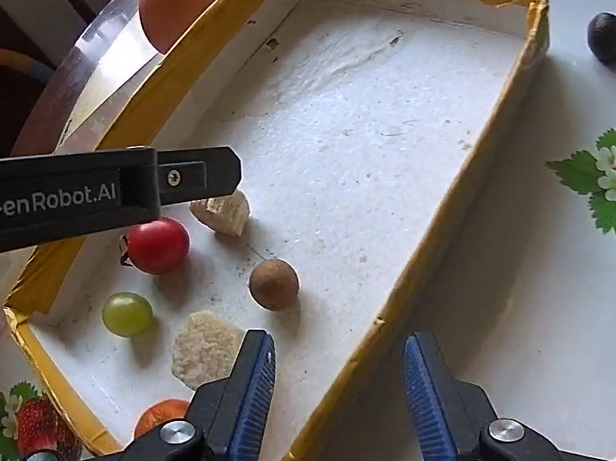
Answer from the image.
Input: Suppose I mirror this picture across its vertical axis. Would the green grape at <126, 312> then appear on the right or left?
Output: right
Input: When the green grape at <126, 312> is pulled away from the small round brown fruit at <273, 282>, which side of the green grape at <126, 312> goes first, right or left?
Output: left
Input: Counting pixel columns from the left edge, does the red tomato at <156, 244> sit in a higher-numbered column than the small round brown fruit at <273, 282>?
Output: no
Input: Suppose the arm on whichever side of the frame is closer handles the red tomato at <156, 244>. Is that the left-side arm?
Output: yes
